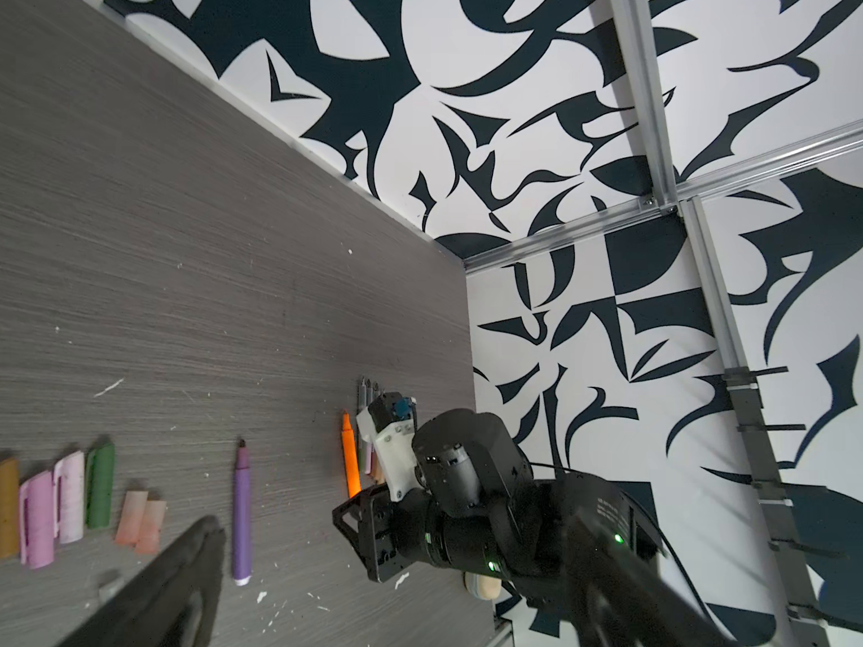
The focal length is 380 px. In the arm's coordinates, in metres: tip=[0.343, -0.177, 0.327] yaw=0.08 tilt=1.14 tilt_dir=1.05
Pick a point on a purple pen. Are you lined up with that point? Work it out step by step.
Purple pen: at (243, 558)
Where the gripper would land if it went straight down: (55, 508)
Offset right in the image ≈ 0.160 m
Offset up in the image ≈ -0.048 m
Image right, in the arm's axes = (cos(yaw), sin(yaw)) = (cos(0.08), sin(0.08)) = (0.997, 0.080)
Image up, in the arm's axes = (-sin(yaw), cos(yaw)) = (-0.080, 0.997)
Move = offset right × image right + offset up × image up = 0.160 × (0.997, 0.080) + (-0.048) × (-0.080, 0.997) = (0.163, -0.035) m
Target = tip + move = (0.343, -0.177) + (0.163, -0.035) = (0.506, -0.212) m
Distance to move = √(0.163² + (-0.035)²) = 0.167 m
Lined up (within 0.02 m)? 0.167 ≥ 0.02, so no
